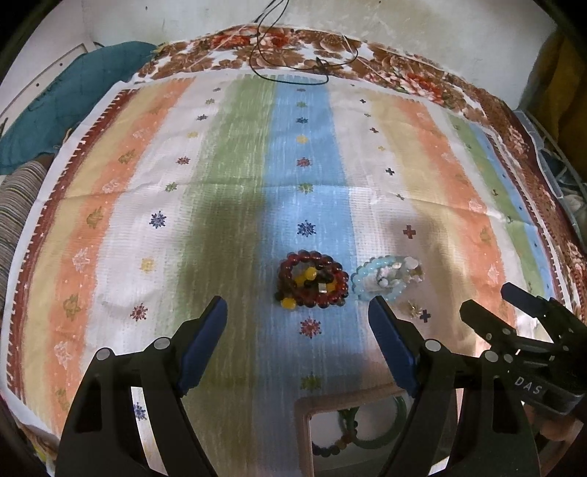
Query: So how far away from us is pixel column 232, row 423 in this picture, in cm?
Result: 15.8 centimeters.
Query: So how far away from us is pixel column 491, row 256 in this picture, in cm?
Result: 29.1 centimeters.
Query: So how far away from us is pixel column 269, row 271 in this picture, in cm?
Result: 24.3 centimeters.
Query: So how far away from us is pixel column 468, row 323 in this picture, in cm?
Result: 12.5 centimeters.
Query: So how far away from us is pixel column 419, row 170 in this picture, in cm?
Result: 35.1 centimeters.
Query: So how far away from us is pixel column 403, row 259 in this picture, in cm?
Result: 26.2 centimeters.
